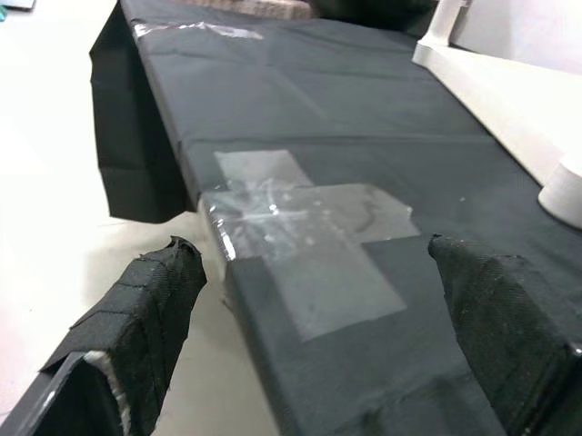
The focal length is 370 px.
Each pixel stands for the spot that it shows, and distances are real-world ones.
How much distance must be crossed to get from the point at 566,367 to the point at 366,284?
12.5cm

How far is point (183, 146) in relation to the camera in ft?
0.882

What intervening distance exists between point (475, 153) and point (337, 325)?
27.1 centimetres

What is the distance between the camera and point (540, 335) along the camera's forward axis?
0.064 metres

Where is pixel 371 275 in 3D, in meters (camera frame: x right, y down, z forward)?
(0.039, 0.029, 0.191)

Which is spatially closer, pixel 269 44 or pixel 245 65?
pixel 245 65

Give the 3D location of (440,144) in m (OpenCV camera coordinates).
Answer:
(0.138, -0.071, 0.355)

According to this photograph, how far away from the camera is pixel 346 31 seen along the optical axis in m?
0.737

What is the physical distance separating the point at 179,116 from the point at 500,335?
0.939 feet

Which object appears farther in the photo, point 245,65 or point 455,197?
point 245,65

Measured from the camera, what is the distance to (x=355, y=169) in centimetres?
28.1

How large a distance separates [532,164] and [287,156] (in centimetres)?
23.9

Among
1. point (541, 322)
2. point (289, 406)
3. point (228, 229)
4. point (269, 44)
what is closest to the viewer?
point (541, 322)

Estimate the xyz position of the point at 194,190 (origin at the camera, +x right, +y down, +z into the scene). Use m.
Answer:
(-0.065, -0.019, 0.237)

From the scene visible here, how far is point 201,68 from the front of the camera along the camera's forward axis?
39.7 cm

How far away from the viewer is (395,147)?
329 millimetres

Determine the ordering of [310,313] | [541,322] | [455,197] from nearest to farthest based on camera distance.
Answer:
1. [541,322]
2. [310,313]
3. [455,197]

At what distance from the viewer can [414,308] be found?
178mm

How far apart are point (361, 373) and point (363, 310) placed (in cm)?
3.2

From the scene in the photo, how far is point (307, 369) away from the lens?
0.471 feet

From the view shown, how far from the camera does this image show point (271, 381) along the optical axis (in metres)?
0.143

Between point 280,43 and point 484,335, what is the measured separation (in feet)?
1.804

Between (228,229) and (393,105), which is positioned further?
(393,105)
